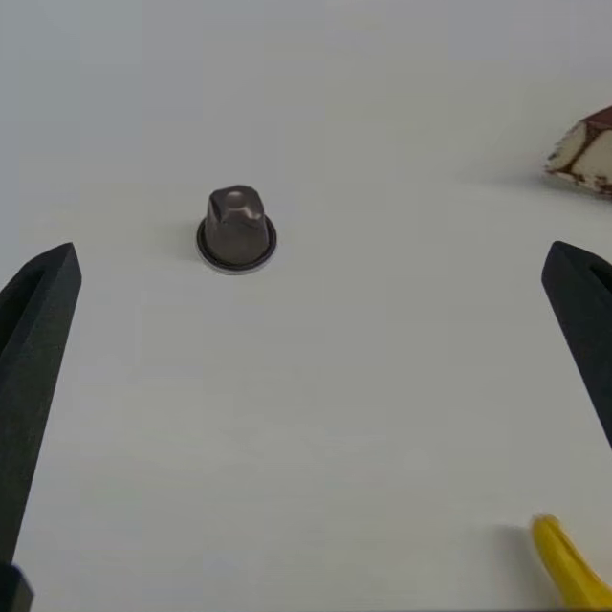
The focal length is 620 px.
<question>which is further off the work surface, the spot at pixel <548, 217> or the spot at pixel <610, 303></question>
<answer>The spot at pixel <610, 303></answer>
